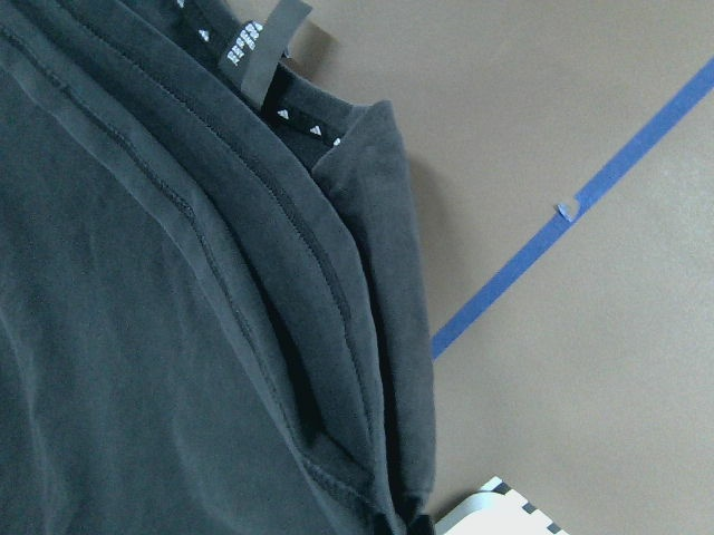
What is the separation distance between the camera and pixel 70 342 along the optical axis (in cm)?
27.2

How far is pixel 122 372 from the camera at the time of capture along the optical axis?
26.8 cm

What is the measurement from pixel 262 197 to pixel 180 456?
0.14 metres

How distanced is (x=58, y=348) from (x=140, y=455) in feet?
0.23

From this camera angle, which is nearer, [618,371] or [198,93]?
[198,93]

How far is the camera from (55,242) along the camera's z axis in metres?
0.27

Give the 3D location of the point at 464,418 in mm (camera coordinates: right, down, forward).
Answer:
(61, 88, 297)

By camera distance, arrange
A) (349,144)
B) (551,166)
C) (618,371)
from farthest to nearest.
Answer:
1. (618,371)
2. (551,166)
3. (349,144)

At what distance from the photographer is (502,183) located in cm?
26.2

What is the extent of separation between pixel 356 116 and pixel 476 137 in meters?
0.06

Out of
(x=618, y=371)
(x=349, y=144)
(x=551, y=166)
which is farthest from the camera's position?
(x=618, y=371)

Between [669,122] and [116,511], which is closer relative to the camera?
[669,122]

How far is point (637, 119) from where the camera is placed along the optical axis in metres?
0.24

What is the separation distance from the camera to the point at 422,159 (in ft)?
0.87

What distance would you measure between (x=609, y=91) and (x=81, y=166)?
263 millimetres

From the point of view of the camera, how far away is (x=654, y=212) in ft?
0.83

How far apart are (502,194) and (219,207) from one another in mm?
140

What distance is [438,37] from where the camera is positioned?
0.819 feet

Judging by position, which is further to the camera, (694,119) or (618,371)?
(618,371)

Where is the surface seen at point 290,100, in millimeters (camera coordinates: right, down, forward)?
(-33, -81, 253)

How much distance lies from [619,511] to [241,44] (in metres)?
0.33

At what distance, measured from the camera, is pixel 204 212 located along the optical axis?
9.19 inches

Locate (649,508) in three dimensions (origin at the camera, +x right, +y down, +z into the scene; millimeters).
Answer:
(166, 138, 292)
